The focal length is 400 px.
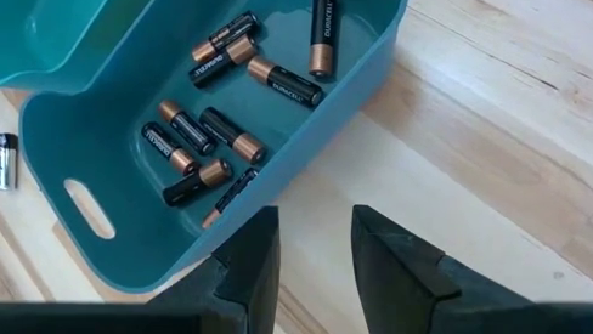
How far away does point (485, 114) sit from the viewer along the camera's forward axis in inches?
8.44

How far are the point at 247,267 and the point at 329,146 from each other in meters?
0.17

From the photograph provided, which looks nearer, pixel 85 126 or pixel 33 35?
pixel 85 126

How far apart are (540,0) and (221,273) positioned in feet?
0.74

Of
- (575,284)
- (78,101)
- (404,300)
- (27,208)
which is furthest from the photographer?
(27,208)

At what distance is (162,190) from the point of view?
270mm

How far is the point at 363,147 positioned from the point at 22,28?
31.9 centimetres

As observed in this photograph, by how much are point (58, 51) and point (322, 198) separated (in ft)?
0.86

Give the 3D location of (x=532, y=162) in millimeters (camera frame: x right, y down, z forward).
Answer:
(118, -3, 205)

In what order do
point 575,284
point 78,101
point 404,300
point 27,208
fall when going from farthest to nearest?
point 27,208 → point 78,101 → point 575,284 → point 404,300

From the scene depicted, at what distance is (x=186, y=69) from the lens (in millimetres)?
274

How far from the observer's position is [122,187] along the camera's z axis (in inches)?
9.91

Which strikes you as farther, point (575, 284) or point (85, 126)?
point (85, 126)

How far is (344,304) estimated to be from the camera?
0.752ft

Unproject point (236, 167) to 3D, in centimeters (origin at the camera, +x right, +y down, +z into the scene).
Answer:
(-3.9, 0.0, 25.4)

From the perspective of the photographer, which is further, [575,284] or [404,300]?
[575,284]

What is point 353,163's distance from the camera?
23.5cm

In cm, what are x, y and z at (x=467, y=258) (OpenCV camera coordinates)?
(8.8, 4.7, 21.1)

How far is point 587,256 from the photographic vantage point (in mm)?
194

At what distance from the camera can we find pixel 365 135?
23.4 cm

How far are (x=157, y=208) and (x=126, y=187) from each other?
0.02 meters

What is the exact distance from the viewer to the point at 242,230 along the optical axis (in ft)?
0.29

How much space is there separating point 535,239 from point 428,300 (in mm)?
170
